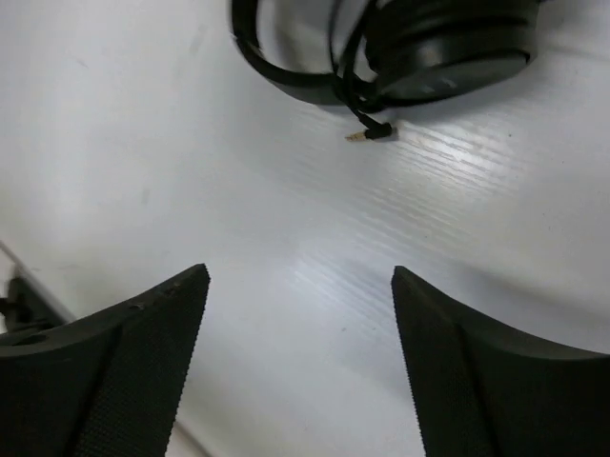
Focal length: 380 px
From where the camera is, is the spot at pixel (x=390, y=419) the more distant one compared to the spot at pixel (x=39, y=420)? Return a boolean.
True
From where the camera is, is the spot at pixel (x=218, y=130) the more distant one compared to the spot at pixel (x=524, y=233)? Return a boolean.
True
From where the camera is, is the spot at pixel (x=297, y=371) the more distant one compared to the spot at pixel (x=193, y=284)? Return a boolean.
True
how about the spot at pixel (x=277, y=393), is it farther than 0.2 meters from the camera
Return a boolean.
True
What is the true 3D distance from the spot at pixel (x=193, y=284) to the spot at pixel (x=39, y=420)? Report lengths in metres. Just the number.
0.073
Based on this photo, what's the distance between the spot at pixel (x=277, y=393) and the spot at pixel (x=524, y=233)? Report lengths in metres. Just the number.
0.190
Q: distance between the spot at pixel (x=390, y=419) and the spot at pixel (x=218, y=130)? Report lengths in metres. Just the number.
0.222
